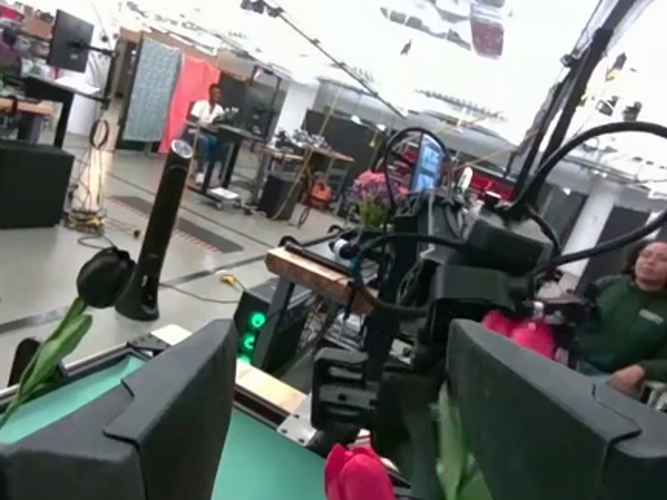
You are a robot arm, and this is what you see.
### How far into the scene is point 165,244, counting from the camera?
2799mm

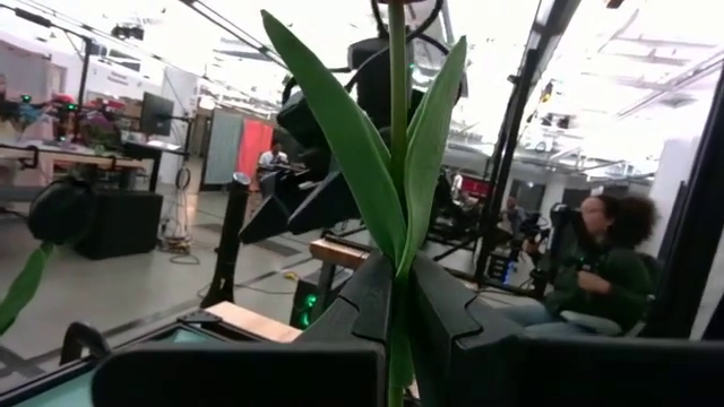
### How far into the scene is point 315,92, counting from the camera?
98mm

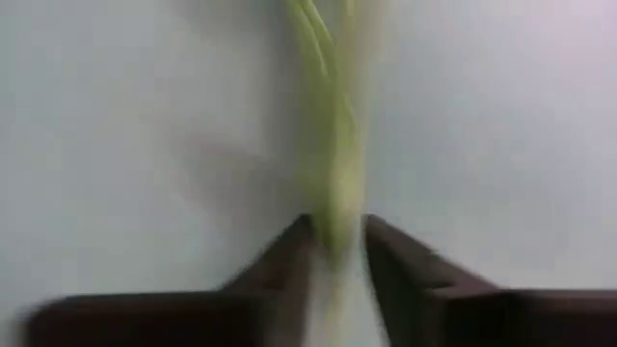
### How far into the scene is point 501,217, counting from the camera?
121mm

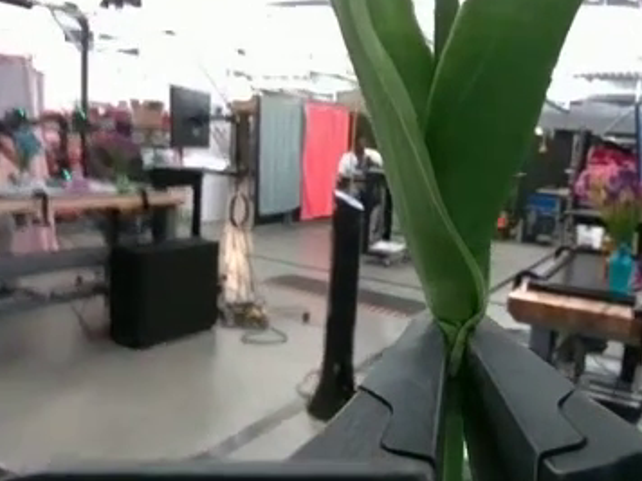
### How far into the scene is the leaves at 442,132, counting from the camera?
88mm

